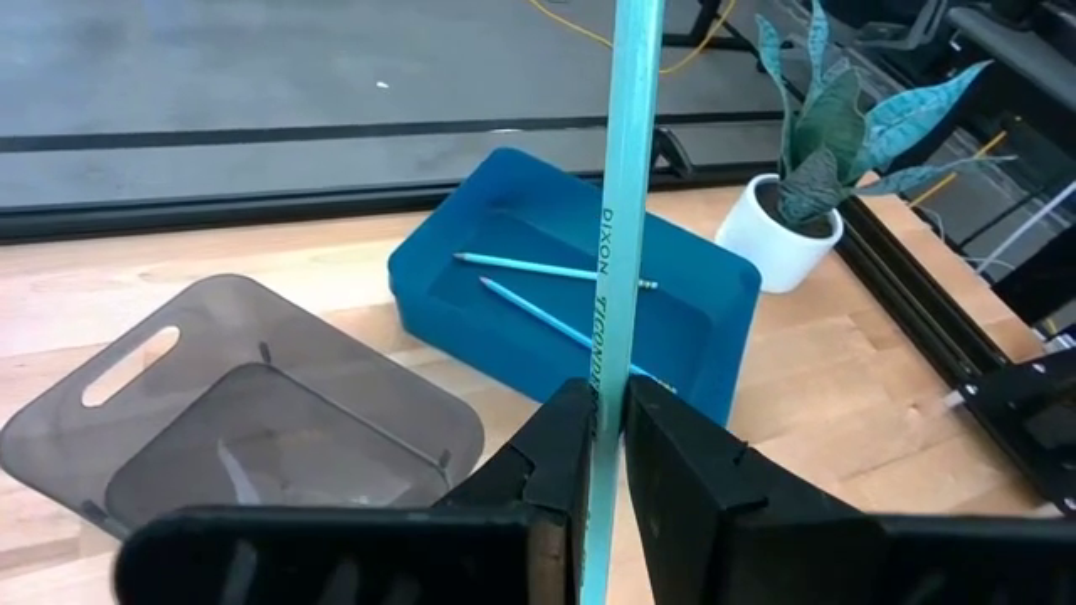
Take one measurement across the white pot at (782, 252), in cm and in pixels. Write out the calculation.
True span ~ 9.4 cm
Edge pixels: (740, 198), (814, 264)
Span in the image = sqrt((814 - 740)**2 + (264 - 198)**2) = 99 px
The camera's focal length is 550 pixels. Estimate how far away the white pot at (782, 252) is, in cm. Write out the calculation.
Depth = focal length * true span / span in the image = 550 * 9.4 / 99 = 52.2 cm
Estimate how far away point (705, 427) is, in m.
0.079
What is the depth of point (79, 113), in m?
1.722
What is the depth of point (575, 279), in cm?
49.1
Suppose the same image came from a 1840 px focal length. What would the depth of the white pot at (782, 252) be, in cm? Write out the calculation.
Depth = focal length * true span / span in the image = 1840 * 9.4 / 99 = 174.7 cm
